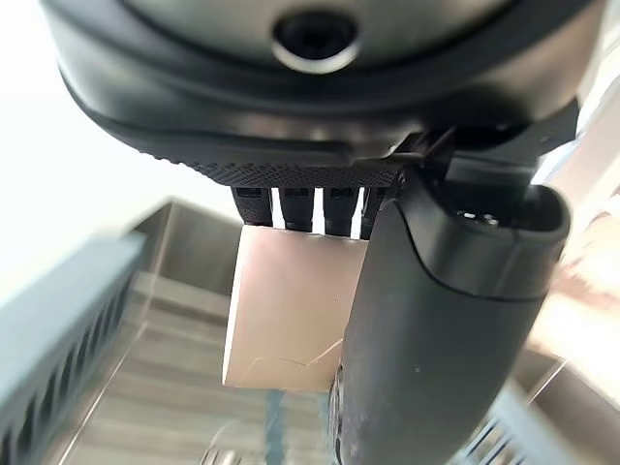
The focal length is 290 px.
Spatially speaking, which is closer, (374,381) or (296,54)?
(296,54)

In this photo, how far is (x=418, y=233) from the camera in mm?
58

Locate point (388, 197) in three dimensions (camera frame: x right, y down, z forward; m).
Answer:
(0.016, -0.011, 0.070)

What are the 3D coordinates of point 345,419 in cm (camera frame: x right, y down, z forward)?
(0.6, 5.3, 8.9)

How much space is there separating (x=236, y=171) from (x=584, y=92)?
7.7 centimetres

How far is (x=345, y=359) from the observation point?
3.41 inches

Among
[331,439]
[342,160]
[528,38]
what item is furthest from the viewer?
[331,439]

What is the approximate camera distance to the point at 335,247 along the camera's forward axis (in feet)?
0.435

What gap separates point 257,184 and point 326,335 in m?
0.077

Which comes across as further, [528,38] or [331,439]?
[331,439]

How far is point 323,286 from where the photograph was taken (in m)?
0.131

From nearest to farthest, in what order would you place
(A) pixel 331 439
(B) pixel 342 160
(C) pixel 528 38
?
(C) pixel 528 38
(B) pixel 342 160
(A) pixel 331 439

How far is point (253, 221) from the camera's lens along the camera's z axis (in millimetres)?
140

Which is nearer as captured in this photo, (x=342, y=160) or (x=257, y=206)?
(x=342, y=160)

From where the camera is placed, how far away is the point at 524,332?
0.198ft

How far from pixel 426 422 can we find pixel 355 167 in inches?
2.58

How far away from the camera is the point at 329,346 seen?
0.445ft

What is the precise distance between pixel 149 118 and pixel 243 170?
3.1cm

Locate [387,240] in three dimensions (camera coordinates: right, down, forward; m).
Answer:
(0.014, -0.001, 0.066)

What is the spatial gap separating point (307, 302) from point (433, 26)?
0.109m

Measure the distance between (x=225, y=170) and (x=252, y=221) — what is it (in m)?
0.059

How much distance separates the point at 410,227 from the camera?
2.37 inches

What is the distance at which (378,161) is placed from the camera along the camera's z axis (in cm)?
7.1
